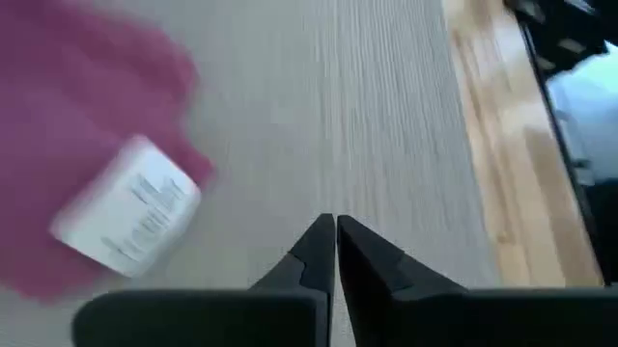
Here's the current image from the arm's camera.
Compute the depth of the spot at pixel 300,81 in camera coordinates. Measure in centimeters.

21.4 centimeters

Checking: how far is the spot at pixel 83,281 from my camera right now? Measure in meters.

0.130 meters

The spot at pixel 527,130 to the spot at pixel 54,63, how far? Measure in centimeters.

37.5 centimeters

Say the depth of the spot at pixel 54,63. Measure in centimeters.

15.4 centimeters

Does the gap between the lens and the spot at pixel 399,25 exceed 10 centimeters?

yes

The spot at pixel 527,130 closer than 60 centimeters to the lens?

yes

